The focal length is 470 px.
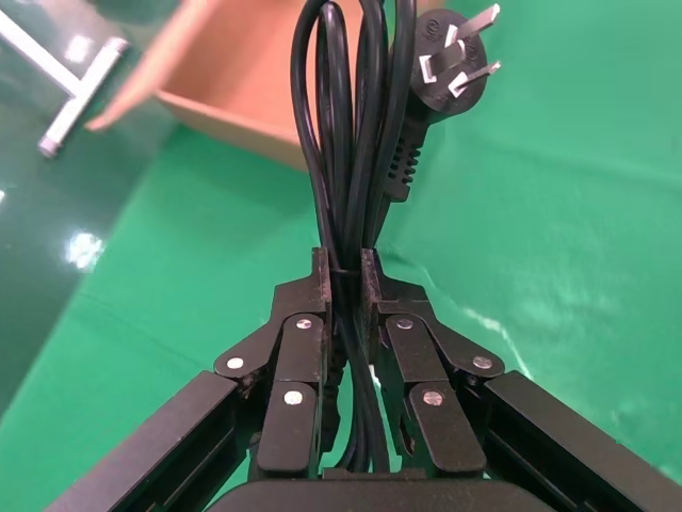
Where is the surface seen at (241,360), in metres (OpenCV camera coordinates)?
(-0.024, 0.024, 0.108)

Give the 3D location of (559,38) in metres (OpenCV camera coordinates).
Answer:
(0.177, -0.176, 0.384)

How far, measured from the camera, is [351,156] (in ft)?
0.530

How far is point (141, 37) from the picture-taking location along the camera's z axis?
1.661m

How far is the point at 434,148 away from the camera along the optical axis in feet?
1.261

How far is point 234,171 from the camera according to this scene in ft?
1.403

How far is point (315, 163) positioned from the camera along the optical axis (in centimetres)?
16.7

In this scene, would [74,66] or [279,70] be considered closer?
[279,70]

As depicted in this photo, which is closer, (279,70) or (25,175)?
(279,70)

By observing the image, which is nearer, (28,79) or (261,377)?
(261,377)

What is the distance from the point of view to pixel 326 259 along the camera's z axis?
0.525 feet

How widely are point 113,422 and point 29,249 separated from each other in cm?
136.2

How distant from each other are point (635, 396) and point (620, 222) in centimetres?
11.7

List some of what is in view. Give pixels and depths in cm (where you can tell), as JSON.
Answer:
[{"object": "box", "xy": [228, 76], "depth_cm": 45.9}, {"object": "looped power cord", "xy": [350, 140]}]

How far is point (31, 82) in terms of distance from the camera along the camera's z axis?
5.691 ft

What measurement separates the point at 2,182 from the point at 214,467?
1.920 metres

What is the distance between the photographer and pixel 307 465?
0.259 ft

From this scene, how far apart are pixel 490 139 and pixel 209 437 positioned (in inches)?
13.49
